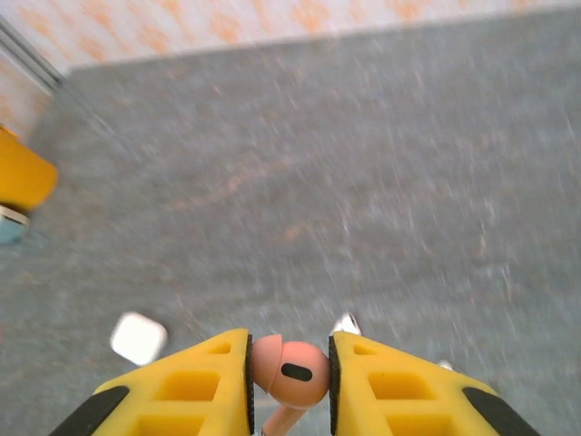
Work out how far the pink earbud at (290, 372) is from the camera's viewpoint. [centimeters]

Looks like 8.4 cm.

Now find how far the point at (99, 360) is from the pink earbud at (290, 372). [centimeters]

It comes to 39.7 cm.

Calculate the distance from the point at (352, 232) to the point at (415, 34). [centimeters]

approx 32.2 cm

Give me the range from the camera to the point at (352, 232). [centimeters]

The point at (352, 232) sits about 38.5 cm away.

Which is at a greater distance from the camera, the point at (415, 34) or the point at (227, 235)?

The point at (415, 34).

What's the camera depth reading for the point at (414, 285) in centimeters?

34.2 cm or so.

